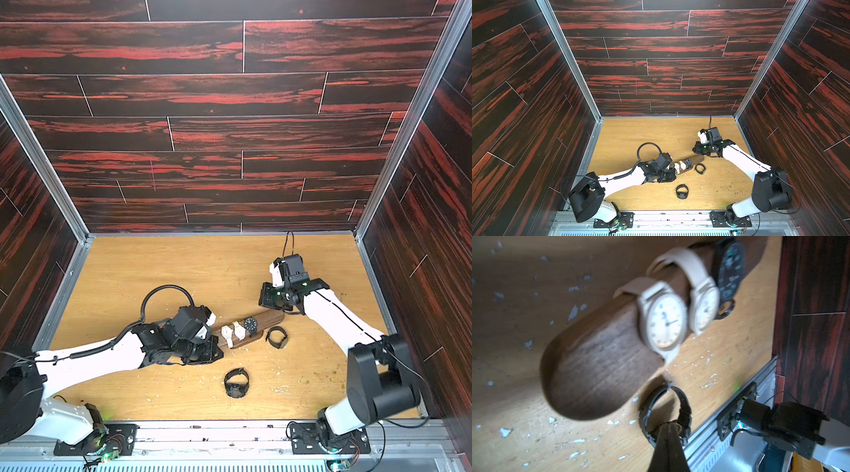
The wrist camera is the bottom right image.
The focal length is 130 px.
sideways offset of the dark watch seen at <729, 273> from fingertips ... 5 centimeters right.
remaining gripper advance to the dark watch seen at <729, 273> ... 6 centimeters.
